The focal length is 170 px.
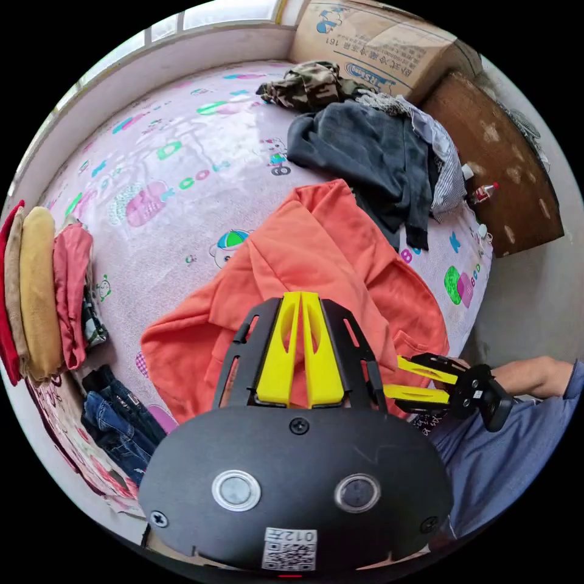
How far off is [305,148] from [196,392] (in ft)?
2.203

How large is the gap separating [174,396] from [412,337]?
1.964 ft

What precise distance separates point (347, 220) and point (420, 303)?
1.065ft

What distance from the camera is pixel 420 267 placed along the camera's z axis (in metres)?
0.462

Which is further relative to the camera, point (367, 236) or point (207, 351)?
point (367, 236)

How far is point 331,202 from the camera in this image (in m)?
0.375

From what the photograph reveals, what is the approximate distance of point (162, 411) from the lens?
0.292 m

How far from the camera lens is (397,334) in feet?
1.302

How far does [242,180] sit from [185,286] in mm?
310

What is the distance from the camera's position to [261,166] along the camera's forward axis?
0.402 m

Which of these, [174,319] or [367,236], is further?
[367,236]

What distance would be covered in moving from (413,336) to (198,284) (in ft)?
1.868

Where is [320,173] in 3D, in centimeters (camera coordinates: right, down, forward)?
(8.1, -37.0, 43.0)

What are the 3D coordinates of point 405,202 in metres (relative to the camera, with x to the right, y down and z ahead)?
(0.354, -0.298, 0.422)

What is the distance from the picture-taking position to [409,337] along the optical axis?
39.8cm

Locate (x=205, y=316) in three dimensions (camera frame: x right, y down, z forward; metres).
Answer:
(-0.160, 0.034, 0.285)

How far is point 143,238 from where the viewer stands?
32.6cm

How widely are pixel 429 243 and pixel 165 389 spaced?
87.3 cm

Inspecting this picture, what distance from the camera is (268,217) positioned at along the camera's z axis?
375 millimetres

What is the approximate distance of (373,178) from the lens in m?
0.388

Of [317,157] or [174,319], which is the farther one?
[317,157]
